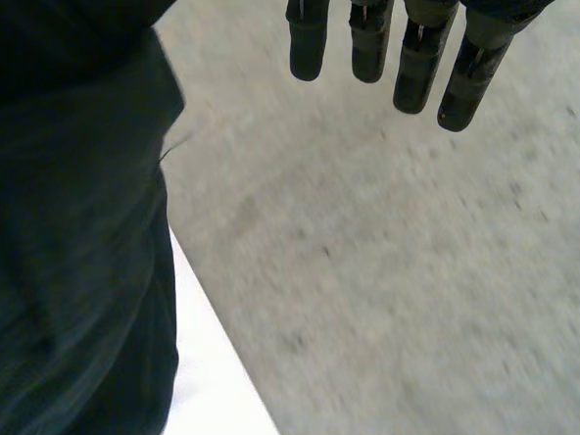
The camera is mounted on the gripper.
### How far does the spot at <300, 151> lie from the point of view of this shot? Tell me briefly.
I'd estimate 54.3 centimetres.

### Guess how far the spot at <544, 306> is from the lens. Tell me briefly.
It's roughly 43.1 centimetres from the lens.

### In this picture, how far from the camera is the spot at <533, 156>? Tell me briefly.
47.0 centimetres or so.

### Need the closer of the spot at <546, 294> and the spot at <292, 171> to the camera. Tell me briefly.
The spot at <546, 294> is in front.

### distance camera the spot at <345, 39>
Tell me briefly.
56.6 centimetres.

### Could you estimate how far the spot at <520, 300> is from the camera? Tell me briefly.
43.8 centimetres from the camera.

